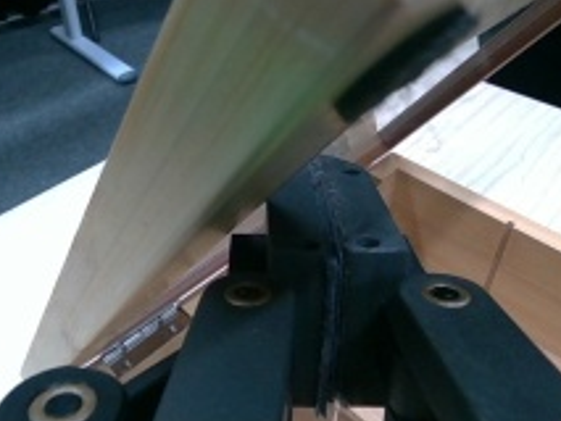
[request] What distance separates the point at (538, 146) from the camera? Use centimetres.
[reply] 47.7 centimetres
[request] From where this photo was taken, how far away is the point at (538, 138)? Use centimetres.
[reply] 48.6 centimetres
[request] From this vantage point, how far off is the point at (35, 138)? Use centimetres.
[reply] 162.9 centimetres
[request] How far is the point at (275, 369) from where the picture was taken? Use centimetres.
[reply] 6.1 centimetres
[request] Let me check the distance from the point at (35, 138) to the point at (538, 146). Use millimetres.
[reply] 1487 millimetres
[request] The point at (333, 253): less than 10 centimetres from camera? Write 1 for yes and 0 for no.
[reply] 1
